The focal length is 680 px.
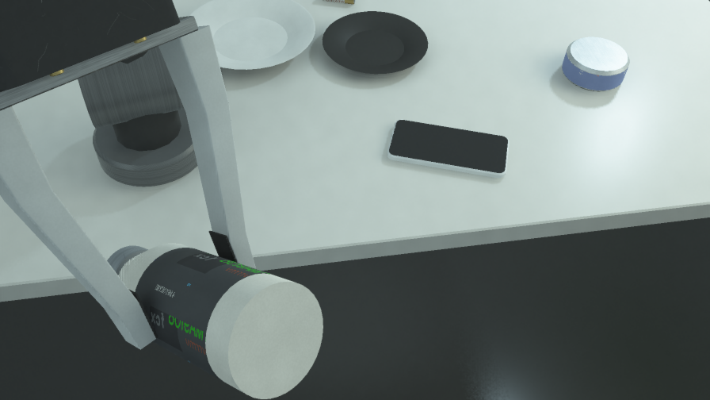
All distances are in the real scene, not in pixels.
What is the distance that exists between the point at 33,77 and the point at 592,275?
1842 mm

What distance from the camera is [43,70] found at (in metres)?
0.228

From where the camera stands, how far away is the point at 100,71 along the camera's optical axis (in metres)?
0.690

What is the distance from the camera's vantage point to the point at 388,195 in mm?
792

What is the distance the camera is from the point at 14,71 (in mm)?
222

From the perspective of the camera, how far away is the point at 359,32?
1.000 m

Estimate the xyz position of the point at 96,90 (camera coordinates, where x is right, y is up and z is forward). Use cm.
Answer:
(-26.5, 11.1, 69.2)

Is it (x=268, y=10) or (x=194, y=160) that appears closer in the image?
(x=194, y=160)

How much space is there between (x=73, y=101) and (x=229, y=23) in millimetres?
256

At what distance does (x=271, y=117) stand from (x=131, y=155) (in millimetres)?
188

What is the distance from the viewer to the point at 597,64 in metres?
0.911

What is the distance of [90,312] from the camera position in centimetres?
176.7

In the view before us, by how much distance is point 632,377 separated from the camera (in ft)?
5.507

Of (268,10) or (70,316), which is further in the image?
(70,316)

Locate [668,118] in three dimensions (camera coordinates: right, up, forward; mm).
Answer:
(414, 107, 894)

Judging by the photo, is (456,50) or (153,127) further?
(456,50)

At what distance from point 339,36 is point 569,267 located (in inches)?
46.70
